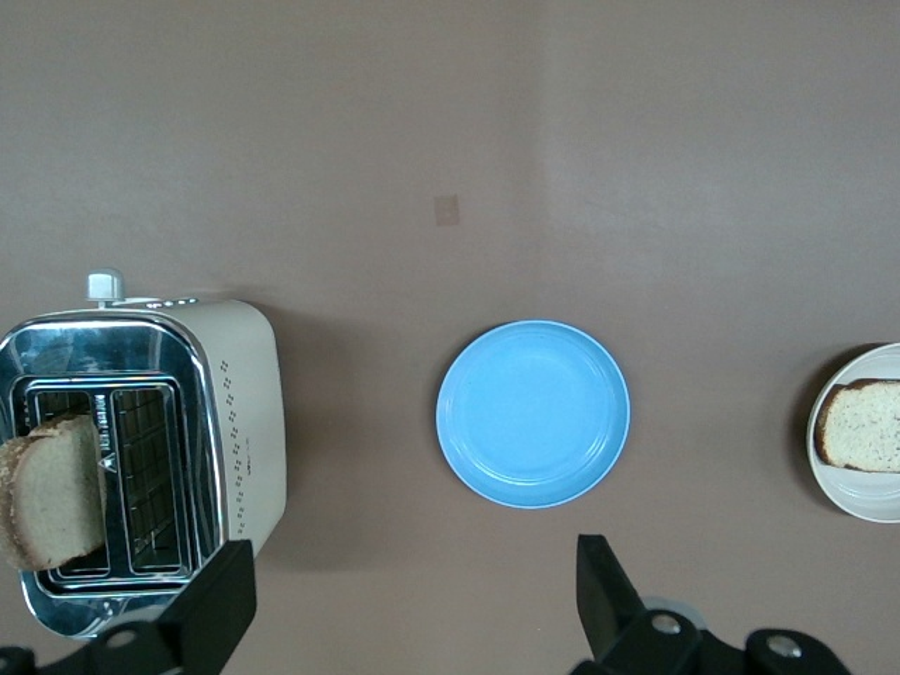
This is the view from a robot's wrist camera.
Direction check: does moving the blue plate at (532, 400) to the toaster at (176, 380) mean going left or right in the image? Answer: left
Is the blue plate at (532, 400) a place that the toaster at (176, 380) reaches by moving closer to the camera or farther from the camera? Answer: farther
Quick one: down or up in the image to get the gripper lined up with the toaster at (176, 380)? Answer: up
